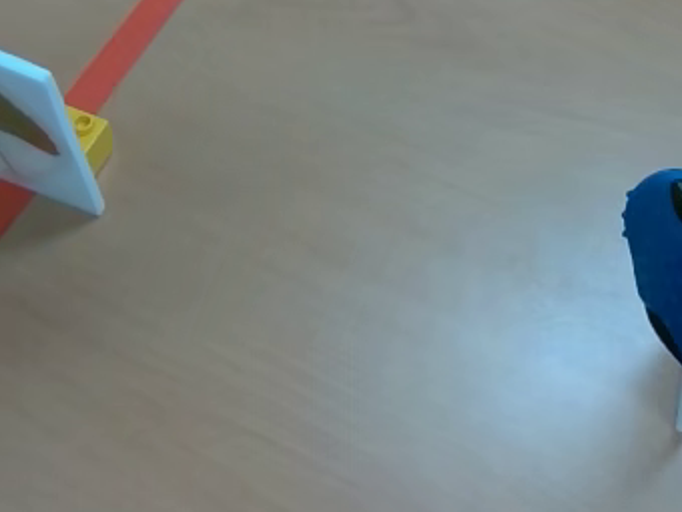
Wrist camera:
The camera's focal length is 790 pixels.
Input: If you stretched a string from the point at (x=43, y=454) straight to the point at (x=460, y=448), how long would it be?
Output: 16.8 centimeters
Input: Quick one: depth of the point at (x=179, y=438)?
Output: 33.0 centimeters
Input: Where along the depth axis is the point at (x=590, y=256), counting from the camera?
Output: 36.5 centimeters
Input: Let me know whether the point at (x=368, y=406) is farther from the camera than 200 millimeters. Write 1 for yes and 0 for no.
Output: 1
